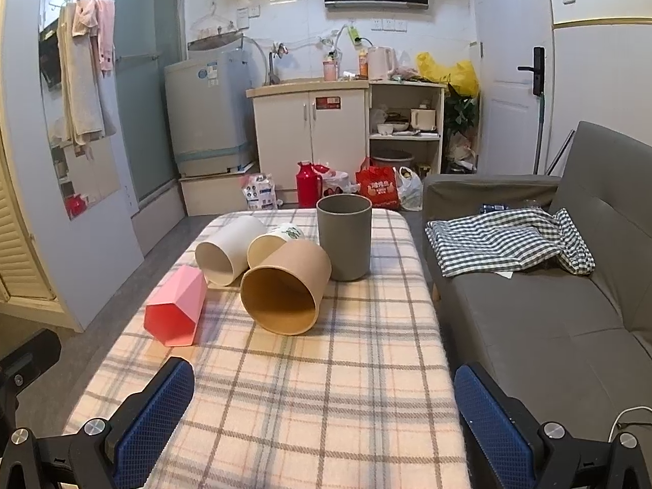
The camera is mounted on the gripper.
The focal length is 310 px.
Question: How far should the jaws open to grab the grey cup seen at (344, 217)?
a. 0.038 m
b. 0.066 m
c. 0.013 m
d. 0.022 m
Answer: b. 0.066 m

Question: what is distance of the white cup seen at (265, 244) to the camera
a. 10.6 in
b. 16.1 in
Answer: b. 16.1 in

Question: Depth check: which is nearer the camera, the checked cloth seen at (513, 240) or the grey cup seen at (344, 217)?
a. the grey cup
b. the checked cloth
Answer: a. the grey cup

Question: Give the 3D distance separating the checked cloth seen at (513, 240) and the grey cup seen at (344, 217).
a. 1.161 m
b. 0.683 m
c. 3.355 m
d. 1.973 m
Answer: b. 0.683 m

